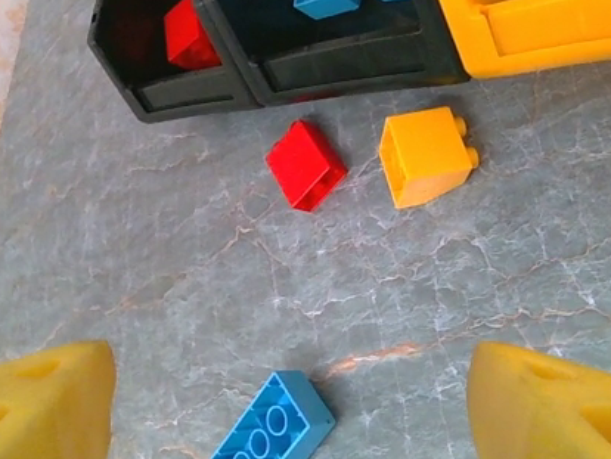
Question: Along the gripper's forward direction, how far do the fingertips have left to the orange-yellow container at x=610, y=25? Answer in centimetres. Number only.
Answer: 12.1

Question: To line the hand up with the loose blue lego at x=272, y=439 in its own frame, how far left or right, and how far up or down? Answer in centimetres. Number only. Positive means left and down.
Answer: [0.9, 16.5]

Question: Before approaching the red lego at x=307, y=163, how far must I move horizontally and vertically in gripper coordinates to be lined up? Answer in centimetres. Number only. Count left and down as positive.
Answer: [-0.8, 6.4]

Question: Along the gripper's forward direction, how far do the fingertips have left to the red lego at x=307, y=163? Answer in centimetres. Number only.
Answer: 20.0

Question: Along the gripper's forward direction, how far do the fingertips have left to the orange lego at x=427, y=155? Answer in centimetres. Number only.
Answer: 15.0

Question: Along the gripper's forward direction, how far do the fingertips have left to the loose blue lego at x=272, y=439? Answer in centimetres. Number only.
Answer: 11.4

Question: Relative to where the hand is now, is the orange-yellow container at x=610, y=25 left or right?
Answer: right

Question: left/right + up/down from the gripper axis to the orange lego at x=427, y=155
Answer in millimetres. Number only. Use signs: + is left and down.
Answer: [-57, 35]

